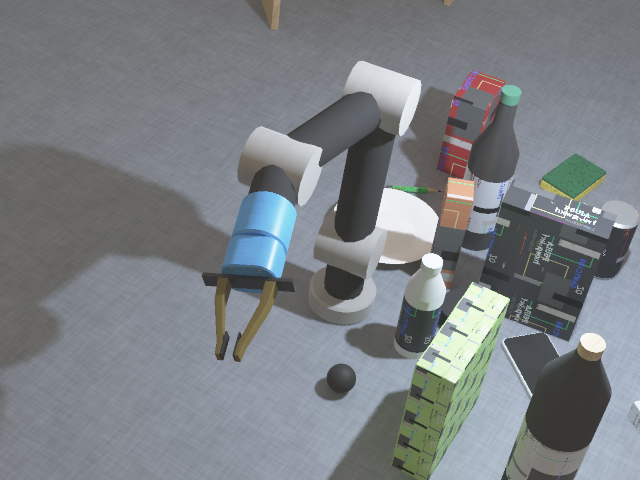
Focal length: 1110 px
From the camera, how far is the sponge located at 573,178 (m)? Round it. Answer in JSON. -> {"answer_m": 2.0}
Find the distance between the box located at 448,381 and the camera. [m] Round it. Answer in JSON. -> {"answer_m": 1.4}
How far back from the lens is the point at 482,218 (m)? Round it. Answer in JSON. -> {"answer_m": 1.8}
